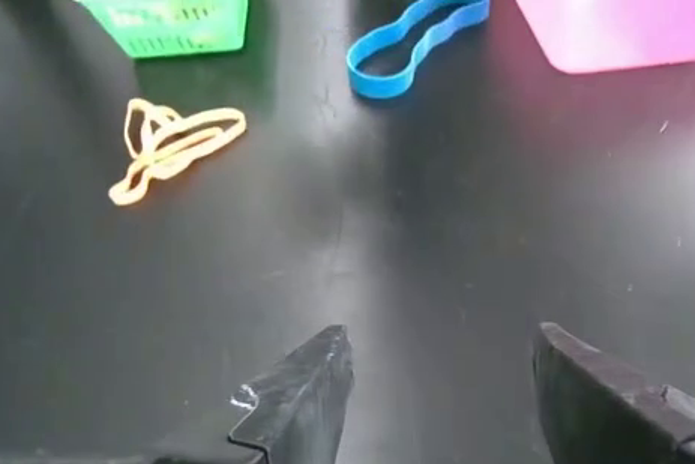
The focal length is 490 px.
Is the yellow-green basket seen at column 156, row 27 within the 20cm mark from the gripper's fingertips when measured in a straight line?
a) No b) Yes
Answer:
a
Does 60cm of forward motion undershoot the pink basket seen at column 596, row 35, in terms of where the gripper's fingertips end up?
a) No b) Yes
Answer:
a
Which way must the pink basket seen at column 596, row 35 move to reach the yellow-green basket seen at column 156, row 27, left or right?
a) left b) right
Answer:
a
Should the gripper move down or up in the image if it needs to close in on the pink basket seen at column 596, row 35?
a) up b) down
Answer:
a
